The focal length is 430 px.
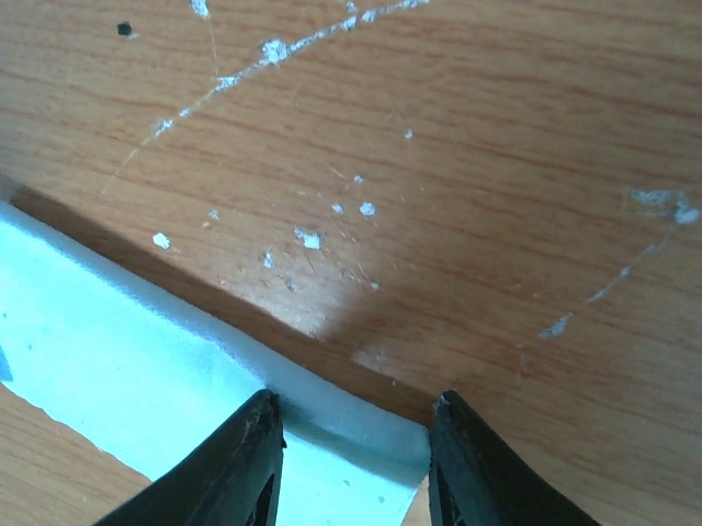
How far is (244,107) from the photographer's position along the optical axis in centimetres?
9.5

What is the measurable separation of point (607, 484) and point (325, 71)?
104 millimetres

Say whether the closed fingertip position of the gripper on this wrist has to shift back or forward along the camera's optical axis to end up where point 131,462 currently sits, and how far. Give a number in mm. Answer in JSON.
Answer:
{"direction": "forward", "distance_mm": 34}

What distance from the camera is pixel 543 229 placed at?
0.268ft

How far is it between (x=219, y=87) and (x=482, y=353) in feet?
0.268

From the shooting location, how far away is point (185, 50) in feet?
0.314

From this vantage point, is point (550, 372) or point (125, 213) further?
point (125, 213)

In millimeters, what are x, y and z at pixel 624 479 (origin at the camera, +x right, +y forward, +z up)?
(56, 87, -45)

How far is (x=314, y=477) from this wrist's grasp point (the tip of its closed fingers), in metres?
0.025

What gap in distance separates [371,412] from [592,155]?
70 millimetres

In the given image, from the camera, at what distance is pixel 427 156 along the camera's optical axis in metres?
0.085

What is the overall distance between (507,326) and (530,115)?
0.135 ft

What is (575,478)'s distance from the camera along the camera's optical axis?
90mm

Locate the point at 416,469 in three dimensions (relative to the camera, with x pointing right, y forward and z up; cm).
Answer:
(1.4, 9.3, -4.6)

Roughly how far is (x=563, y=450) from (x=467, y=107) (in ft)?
0.241

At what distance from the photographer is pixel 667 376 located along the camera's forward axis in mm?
81

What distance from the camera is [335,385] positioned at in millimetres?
103

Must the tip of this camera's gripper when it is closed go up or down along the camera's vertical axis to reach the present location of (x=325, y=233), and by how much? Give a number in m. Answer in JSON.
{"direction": "up", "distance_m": 0.039}

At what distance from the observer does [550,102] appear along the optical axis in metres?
0.076

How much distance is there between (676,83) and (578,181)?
0.81 inches

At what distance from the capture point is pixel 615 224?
0.078m

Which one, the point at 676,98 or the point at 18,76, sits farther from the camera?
the point at 18,76

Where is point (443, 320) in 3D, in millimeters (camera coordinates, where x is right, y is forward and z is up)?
(20, 92, -13)

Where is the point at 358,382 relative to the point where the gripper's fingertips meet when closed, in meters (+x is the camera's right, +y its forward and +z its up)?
(0.000, 0.006, 0.004)
